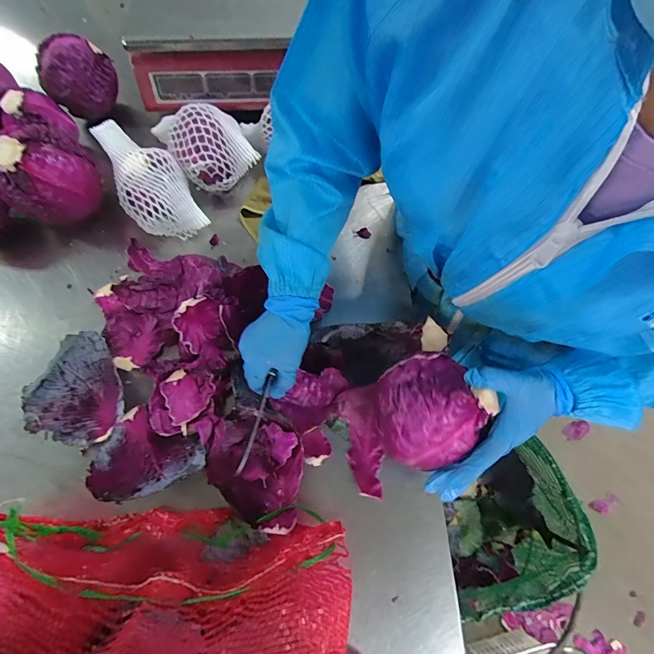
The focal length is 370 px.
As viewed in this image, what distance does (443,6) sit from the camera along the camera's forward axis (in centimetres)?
18.9

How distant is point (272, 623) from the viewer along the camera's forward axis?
281 mm

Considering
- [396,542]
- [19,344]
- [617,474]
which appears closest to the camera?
[396,542]

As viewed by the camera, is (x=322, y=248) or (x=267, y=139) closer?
(x=322, y=248)

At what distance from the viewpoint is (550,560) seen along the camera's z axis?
59.3 centimetres

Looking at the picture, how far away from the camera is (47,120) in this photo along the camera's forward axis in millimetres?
538

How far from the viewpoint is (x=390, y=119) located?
254mm

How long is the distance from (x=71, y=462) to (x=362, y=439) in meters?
0.352

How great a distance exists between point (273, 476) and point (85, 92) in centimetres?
61.5

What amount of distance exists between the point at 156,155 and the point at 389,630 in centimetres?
63.6

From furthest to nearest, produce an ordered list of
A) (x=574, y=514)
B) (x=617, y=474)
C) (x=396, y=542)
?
1. (x=617, y=474)
2. (x=574, y=514)
3. (x=396, y=542)

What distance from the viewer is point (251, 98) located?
595mm

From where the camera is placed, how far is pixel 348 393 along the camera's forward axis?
44.6 cm

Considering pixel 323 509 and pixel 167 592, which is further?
pixel 323 509

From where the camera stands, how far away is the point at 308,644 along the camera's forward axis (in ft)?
0.924

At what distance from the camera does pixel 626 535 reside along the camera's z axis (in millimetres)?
1163

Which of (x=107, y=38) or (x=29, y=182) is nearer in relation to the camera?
(x=29, y=182)

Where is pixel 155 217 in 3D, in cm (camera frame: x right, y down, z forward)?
(-23.7, -15.2, 50.6)

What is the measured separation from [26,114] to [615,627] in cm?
183.0

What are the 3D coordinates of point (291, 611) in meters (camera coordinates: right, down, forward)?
(-0.028, 0.225, 0.288)

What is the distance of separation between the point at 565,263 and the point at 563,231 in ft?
0.063

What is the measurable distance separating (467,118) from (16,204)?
0.556 m

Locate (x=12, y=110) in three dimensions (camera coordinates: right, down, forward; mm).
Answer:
(-435, -299, 505)
